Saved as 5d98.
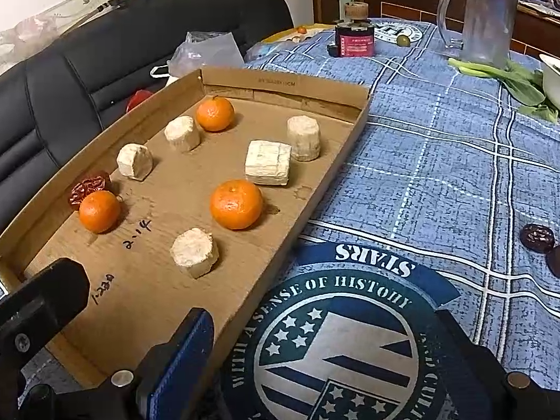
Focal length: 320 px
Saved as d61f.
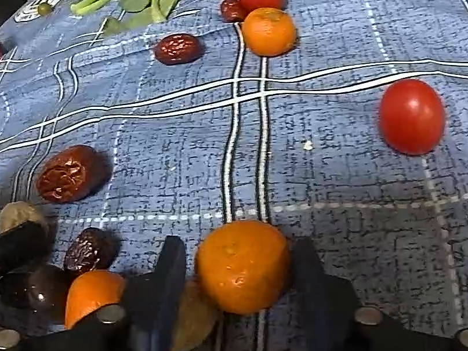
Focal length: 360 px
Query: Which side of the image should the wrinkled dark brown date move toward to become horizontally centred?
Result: right
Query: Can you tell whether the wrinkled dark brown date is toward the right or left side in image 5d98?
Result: right
